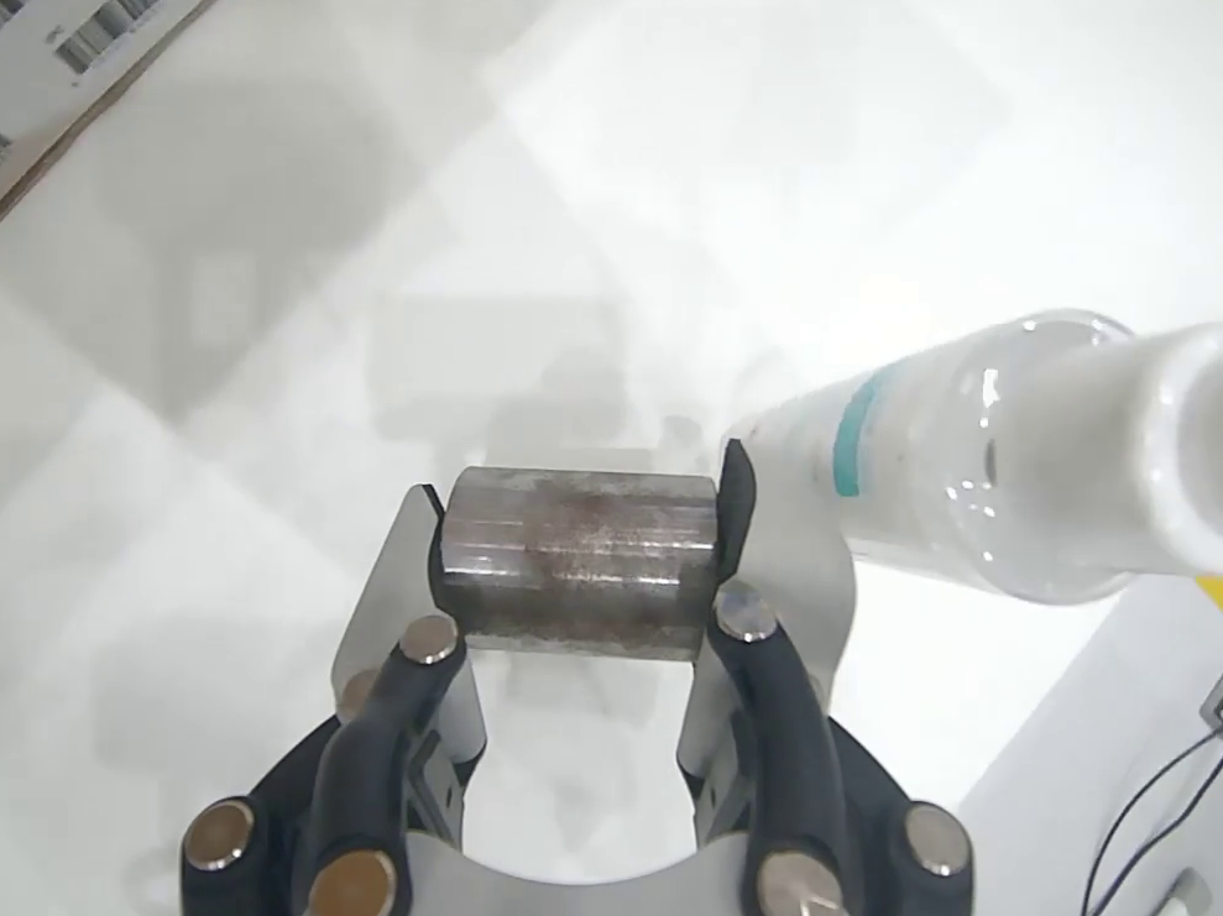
Operator: What translation vector, in centimetres, points from the camera to the short metal cylinder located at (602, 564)? Axes: x right, y down, z forward.
Robot: [0.0, 1.6, 9.8]
